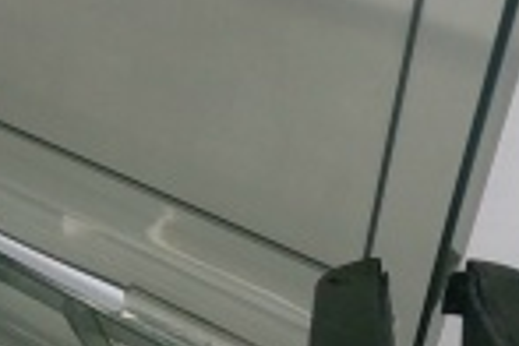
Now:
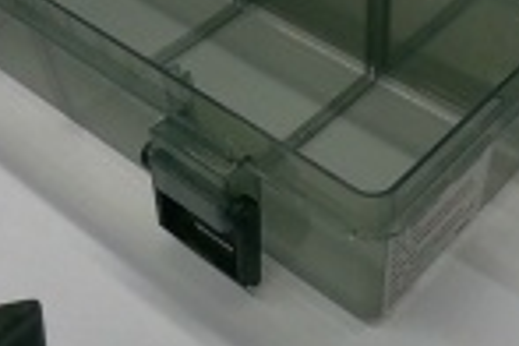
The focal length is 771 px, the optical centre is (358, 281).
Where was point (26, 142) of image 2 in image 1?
out of view
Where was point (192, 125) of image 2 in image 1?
out of view
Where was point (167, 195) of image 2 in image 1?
out of view
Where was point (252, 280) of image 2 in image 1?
out of view
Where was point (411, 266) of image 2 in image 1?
out of view
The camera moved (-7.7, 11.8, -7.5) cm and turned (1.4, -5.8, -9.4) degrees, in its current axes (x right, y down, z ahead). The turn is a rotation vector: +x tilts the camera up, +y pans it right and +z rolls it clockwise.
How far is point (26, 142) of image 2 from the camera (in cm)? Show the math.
Match in image 1: out of view, so can't triangulate
Depth: about 18.9 cm
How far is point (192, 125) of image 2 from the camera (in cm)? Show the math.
Match in image 1: out of view, so can't triangulate
Depth: about 14.3 cm
